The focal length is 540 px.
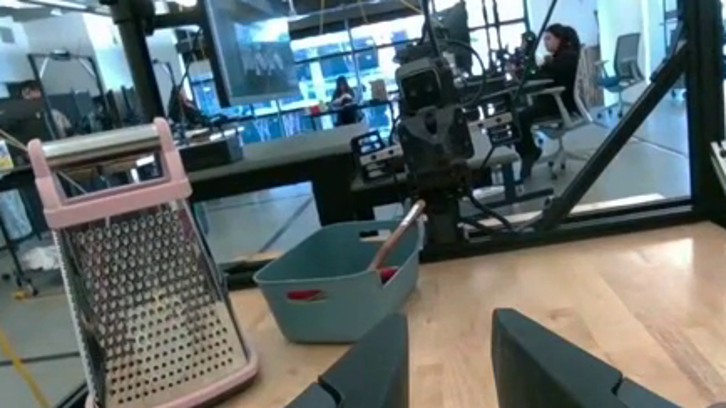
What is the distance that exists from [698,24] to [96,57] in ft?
18.10

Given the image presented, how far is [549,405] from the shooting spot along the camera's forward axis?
72 mm

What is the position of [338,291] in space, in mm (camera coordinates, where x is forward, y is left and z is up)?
(553, 24, -90)

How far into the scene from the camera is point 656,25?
468.6 cm

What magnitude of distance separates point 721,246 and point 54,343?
3498mm

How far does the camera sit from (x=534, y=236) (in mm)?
746

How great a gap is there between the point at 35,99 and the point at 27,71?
0.65 metres

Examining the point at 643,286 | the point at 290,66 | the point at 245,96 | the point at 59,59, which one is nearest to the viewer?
the point at 643,286

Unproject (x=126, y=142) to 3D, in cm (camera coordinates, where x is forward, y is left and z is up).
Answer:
(48.2, 20.3, 5.2)

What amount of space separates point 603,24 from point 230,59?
4729mm

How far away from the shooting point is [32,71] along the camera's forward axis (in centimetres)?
503.3

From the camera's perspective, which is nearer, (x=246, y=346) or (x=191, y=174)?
(x=246, y=346)

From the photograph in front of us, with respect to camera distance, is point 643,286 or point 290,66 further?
point 290,66

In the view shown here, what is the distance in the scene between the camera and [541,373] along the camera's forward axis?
0.07 m

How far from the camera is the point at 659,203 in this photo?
76.7 cm

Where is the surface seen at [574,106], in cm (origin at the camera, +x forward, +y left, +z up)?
(448.3, -177.6, 81.8)

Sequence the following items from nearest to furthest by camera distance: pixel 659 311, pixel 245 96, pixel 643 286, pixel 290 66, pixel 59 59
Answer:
pixel 659 311, pixel 643 286, pixel 245 96, pixel 290 66, pixel 59 59

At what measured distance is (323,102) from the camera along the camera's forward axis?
14.039 feet

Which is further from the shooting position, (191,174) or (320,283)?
(191,174)

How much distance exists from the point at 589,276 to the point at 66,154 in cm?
54.2

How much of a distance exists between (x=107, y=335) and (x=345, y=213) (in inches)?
28.53

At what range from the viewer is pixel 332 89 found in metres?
4.37

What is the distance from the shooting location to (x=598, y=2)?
486.1 cm
